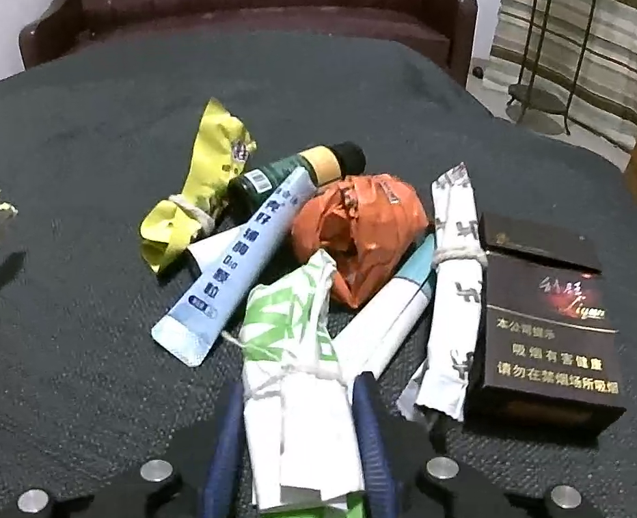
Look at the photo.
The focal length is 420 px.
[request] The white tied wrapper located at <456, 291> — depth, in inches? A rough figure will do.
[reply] 5 inches
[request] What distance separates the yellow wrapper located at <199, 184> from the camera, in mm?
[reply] 180 millimeters
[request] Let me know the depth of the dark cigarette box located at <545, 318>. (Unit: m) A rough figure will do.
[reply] 0.13 meters
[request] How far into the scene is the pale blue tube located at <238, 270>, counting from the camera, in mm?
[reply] 147 millimeters
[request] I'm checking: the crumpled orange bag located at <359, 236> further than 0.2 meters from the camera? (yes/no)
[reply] No
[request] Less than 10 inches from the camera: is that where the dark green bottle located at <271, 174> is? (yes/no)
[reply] Yes
